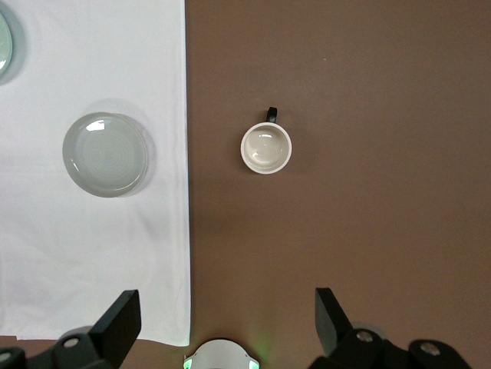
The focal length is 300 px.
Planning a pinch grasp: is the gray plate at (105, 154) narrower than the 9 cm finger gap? no
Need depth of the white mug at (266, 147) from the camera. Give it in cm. The depth of the white mug at (266, 147) is 63.3 cm.
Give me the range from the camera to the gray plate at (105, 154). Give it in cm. From the lens, the gray plate at (105, 154) is about 64.4 cm away.
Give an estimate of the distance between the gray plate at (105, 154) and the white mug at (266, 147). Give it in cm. The segment joining the gray plate at (105, 154) and the white mug at (266, 147) has a length of 35.0 cm.
